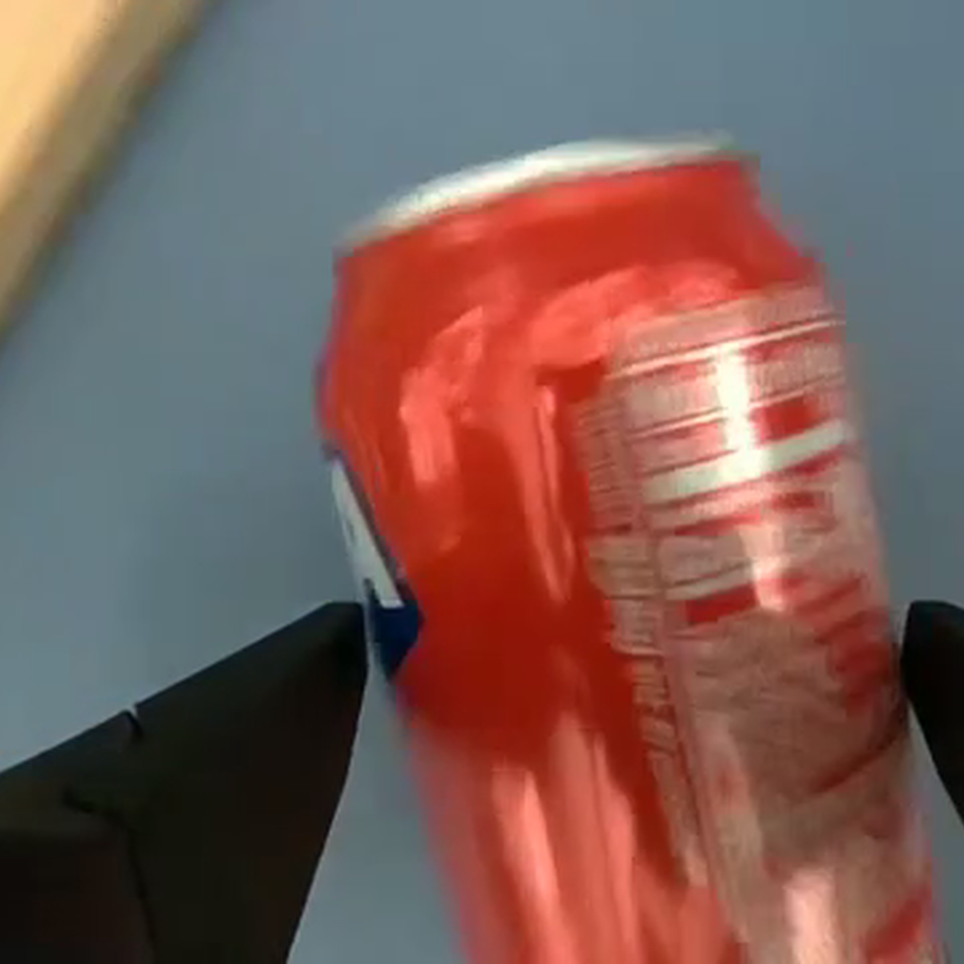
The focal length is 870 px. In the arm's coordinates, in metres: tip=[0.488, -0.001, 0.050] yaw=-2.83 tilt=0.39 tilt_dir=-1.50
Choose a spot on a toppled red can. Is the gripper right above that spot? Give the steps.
Toppled red can: pixel (627, 536)
Spot straight below the gripper: (635, 638)
Error right in the picture ~ -0.005 m
Error up in the picture ~ 0.013 m
Picture right, in the arm's axes = (cos(yaw), sin(yaw)) = (cos(-2.83), sin(-2.83)) = (-0.952, -0.307)
Picture up, in the arm's axes = (-sin(yaw), cos(yaw)) = (0.307, -0.952)
Move = error right * picture right + error up * picture up = -0.005 * (-0.952, -0.307) + 0.013 * (0.307, -0.952) = (0.009, -0.011) m
Target = tip + move = (0.488, -0.001) + (0.009, -0.011) = (0.497, -0.012) m
Distance to move = sqrt(0.009**2 + (-0.011)**2) = 0.014 m
Lined up (within 0.02 m)? 0.014 < 0.02, so yes
